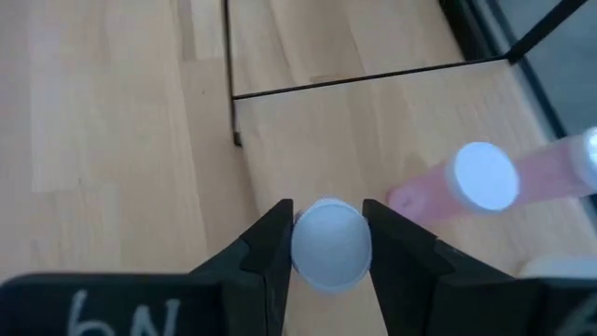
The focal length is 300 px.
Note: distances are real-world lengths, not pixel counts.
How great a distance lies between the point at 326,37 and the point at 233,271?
0.236 meters

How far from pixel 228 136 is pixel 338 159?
8.4cm

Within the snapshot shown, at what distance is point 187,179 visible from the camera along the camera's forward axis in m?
0.198

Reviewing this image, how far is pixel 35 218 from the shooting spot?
0.175 meters

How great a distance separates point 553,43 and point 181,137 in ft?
4.607

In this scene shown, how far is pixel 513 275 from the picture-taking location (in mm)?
165

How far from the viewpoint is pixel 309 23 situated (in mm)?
256

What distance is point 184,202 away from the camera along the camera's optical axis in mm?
193

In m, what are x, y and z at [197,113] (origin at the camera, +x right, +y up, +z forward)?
(-0.070, 0.036, 0.213)

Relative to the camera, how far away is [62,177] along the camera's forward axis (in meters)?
0.185

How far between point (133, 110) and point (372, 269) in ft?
0.622

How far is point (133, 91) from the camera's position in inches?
8.28

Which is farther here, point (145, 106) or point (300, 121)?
point (145, 106)

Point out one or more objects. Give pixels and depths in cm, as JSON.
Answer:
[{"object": "small white-capped bottle", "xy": [328, 245], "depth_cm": 9.1}, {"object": "pink bottle", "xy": [485, 181], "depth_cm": 11.0}]

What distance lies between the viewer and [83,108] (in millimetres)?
201

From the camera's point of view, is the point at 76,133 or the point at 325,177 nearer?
the point at 325,177

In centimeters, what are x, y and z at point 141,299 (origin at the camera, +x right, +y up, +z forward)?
(-1.8, -1.5, 3.4)

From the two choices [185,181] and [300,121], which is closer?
[300,121]
